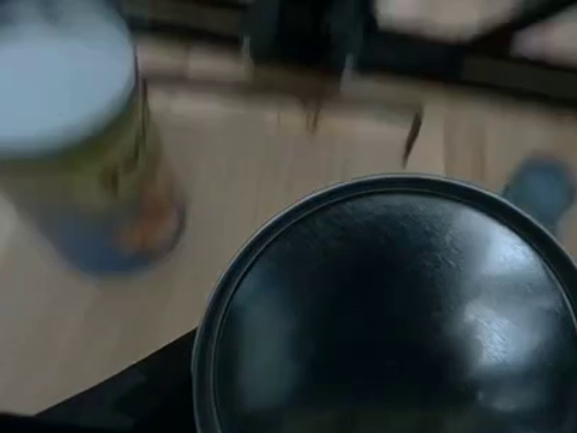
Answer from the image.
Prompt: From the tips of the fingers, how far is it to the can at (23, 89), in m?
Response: About 0.141 m

